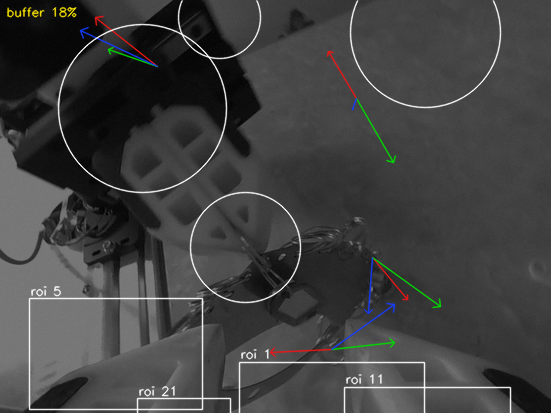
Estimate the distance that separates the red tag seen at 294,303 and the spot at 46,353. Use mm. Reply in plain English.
Around 313 millimeters.
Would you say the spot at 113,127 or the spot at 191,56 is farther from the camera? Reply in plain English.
The spot at 191,56 is further away.
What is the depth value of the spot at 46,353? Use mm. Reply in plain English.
That's 323 millimeters.
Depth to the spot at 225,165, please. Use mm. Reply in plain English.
The camera is 126 millimeters from the spot at 225,165.
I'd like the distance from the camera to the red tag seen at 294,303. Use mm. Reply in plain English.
It's roughly 141 millimeters from the lens.
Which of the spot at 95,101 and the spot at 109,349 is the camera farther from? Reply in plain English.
The spot at 109,349 is farther.
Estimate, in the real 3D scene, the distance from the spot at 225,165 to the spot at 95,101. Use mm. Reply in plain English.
Estimated: 57 millimeters.
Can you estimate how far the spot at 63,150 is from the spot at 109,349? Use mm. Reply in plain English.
Around 244 millimeters.
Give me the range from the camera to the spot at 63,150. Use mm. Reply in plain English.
135 millimeters from the camera.
